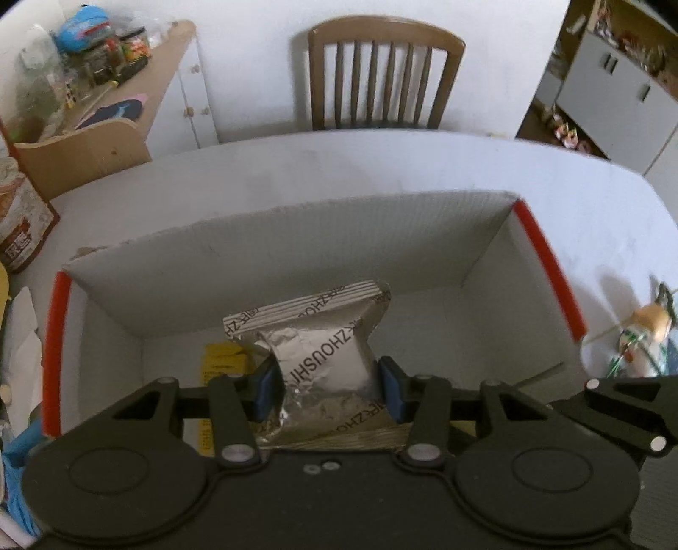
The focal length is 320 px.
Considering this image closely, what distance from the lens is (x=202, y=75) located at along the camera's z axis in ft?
2.22

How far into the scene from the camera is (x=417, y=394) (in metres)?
0.10

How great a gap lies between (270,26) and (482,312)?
0.90 meters

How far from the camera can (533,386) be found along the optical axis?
0.552ft

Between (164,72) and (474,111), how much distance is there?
3.629ft

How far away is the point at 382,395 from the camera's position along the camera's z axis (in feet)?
0.43

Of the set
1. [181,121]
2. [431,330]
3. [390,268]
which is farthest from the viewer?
[181,121]

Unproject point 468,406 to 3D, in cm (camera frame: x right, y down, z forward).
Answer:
(4.2, 3.6, 8.6)

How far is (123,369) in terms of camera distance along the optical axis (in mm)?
176

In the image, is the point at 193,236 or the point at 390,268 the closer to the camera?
the point at 193,236

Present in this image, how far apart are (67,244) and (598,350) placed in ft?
1.90

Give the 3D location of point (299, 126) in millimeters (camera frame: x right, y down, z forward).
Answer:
(-112, -557, 980)

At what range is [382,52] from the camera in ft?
2.31

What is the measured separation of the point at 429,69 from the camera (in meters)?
0.74

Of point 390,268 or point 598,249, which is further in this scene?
point 598,249

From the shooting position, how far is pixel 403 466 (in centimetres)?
5.7

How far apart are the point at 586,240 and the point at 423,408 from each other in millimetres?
378

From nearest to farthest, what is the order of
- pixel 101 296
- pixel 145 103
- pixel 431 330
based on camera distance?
pixel 101 296 → pixel 431 330 → pixel 145 103

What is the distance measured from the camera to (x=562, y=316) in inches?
5.40

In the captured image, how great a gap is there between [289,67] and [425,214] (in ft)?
2.92

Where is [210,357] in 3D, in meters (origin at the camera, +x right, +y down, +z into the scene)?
(-0.077, 0.044, 0.187)

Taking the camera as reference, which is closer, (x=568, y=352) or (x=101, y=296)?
(x=568, y=352)

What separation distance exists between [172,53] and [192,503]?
30.20 inches
